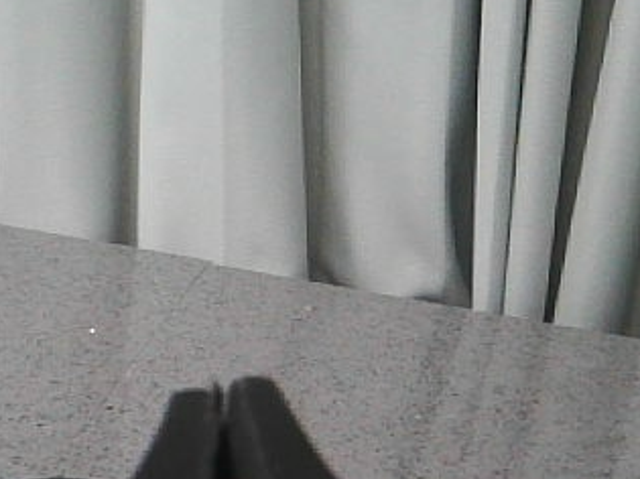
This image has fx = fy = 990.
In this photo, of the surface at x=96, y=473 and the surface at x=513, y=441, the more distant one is the surface at x=513, y=441.
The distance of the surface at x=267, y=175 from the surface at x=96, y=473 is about 28.0 centimetres.
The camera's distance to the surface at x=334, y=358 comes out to 59.9 centimetres.
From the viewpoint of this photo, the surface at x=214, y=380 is 55.8 centimetres away.
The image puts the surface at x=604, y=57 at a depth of 66.4 centimetres.
